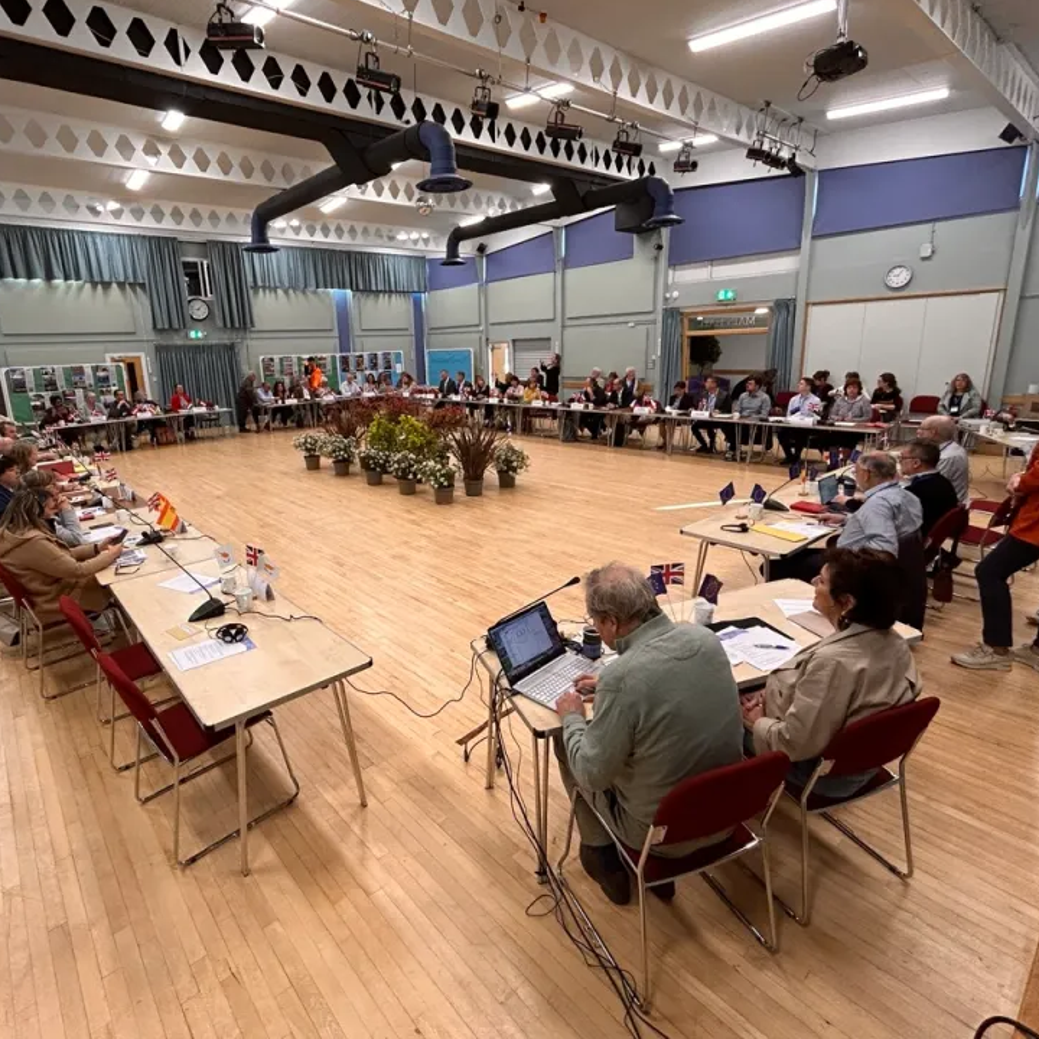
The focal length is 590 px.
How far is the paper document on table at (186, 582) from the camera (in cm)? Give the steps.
Endpoints: (165, 580), (217, 588)
Actual size ≈ 27.4 cm
Apparent size = √((217 - 165)² + (588 - 580)²) = 53 px
Depth = focal length · actual size / apparent size = 590 · 27.4 / 53 = 305.0 cm
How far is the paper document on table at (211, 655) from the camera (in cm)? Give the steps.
Endpoints: (173, 663), (250, 637)
Actual size ≈ 32.5 cm
Apparent size = √((250 - 173)² + (663 - 637)²) = 81 px
Depth = focal length · actual size / apparent size = 590 · 32.5 / 81 = 236.7 cm
